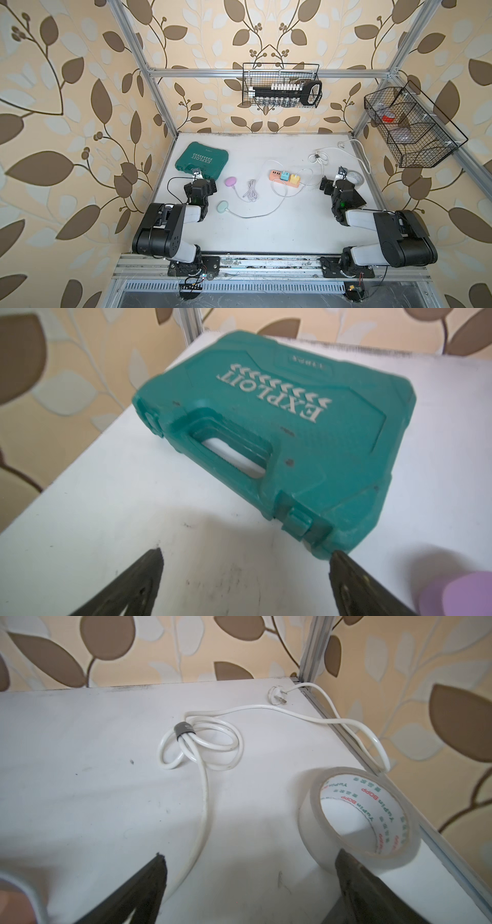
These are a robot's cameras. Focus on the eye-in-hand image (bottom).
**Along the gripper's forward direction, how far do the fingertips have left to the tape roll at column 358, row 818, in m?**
0.094m in the pointing direction.

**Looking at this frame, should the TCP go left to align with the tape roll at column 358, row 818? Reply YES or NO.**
NO

